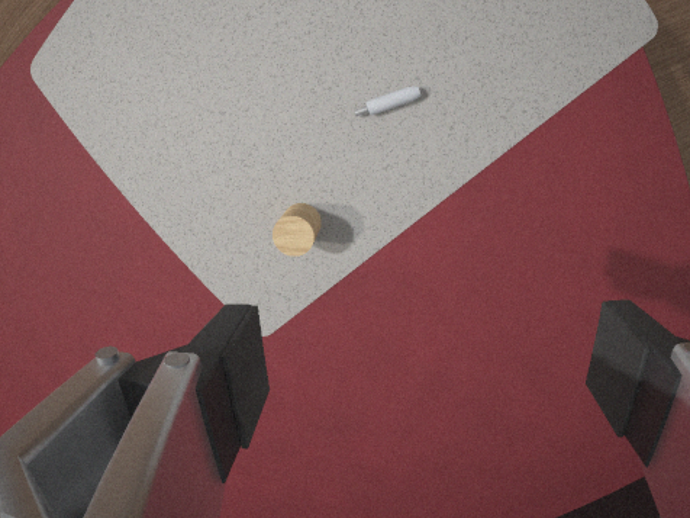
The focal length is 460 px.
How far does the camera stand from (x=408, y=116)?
0.337 metres

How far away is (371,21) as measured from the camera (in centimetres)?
31.2

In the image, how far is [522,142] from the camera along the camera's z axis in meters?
0.335

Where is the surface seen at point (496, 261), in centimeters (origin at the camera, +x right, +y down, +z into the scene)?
(12.8, 0.3, 37.5)

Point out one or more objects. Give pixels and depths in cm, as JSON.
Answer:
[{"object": "plug", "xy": [389, 100], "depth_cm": 32.3}, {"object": "cylinder", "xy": [296, 229], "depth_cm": 34.2}]

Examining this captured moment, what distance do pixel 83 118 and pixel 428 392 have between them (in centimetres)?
41.5

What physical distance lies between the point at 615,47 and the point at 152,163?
1.302 ft

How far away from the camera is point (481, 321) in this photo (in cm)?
39.7

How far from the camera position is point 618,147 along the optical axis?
0.326 meters

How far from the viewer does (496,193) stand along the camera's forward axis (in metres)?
0.353

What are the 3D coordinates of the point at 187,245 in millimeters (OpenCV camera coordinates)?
(-141, -11, 397)

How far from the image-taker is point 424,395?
0.434 m

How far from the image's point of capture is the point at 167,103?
0.351 m
